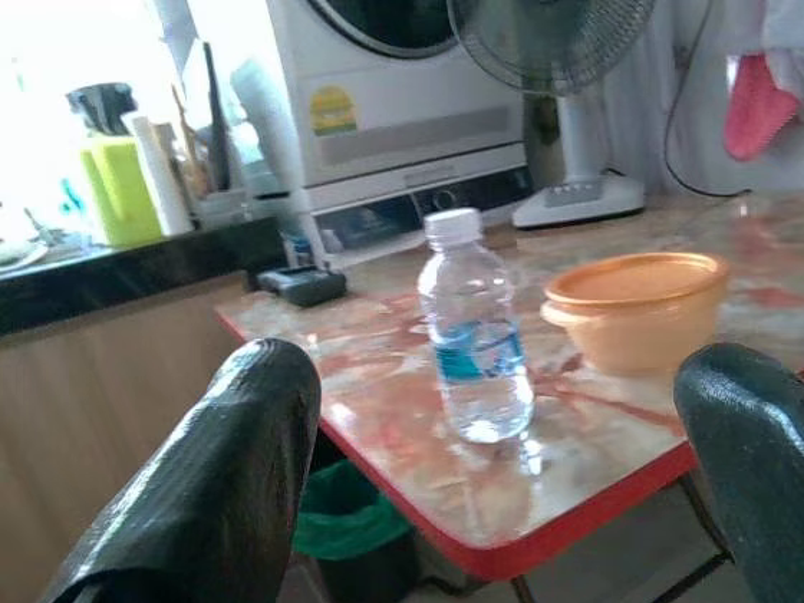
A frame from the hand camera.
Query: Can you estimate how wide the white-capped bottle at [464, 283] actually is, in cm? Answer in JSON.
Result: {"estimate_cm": 5.1}
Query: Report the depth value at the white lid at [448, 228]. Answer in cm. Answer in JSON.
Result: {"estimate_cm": 33.6}
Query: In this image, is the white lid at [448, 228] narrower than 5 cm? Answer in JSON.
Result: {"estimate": true}
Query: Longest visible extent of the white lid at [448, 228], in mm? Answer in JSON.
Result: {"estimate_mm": 34}
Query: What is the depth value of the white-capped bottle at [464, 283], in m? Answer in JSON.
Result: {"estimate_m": 0.338}
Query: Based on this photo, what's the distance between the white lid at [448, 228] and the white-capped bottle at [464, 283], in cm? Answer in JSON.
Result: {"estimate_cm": 3.3}
